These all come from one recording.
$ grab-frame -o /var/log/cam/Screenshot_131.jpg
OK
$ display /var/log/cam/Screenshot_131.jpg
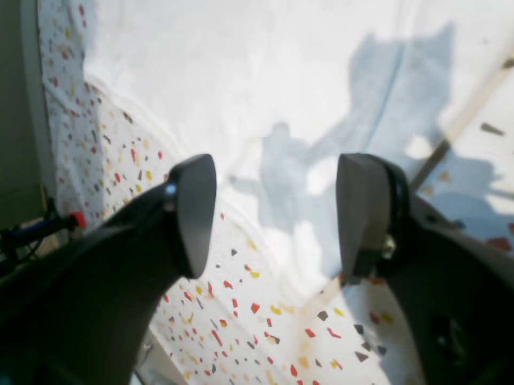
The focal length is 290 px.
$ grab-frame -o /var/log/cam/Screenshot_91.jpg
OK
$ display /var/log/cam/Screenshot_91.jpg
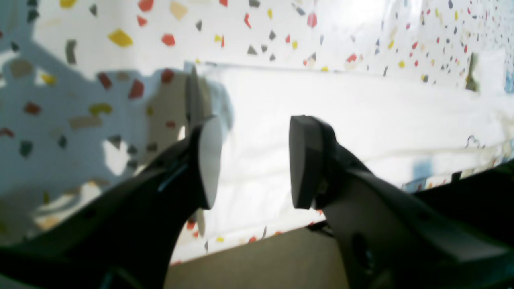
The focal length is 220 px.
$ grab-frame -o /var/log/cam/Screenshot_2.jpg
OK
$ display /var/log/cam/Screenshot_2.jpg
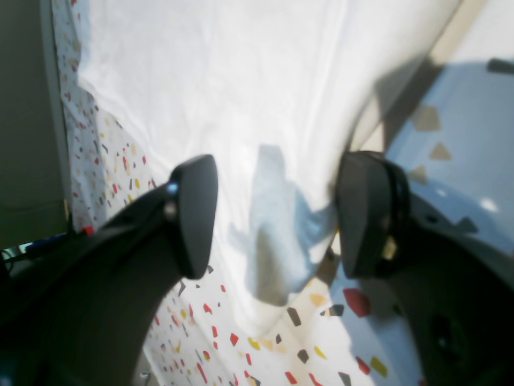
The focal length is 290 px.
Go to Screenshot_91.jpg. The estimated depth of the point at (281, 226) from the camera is 24.2 cm.
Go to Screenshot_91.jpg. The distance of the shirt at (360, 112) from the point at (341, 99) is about 3.6 cm.
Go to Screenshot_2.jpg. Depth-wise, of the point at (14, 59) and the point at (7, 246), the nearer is the point at (14, 59).
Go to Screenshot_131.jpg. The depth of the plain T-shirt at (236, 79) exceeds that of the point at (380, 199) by 12.4 cm.
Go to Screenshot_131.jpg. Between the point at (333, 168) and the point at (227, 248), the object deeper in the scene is the point at (227, 248).
